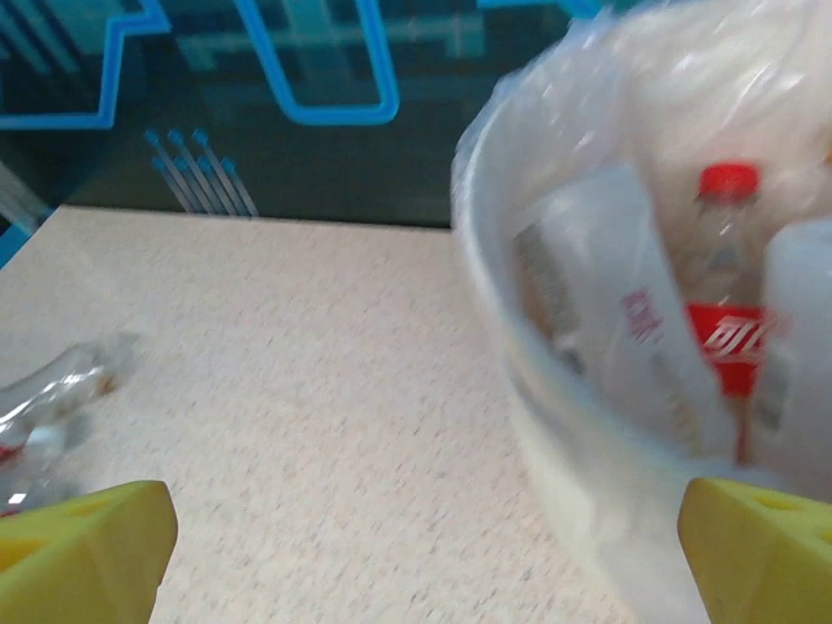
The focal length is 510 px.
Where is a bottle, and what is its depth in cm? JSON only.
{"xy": [718, 269], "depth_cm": 28.3}
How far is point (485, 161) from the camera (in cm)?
20.7
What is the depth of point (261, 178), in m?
0.62
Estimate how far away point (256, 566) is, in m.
0.42
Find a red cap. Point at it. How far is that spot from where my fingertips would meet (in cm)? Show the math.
Where the fingertips would meet: at (425, 506), depth ≈ 9.3 cm
Red cap: at (732, 181), depth ≈ 28.3 cm
Forward = object depth − fingertip depth = 28.3 − 9.3 = 19.0 cm
Right of the fingertips ≈ 17.5 cm
Down from the fingertips ≈ -11.1 cm
Total distance = √(forward² + right² + down²) = √(19.0² + 17.5² + (-11.1)²) = 28.1 cm
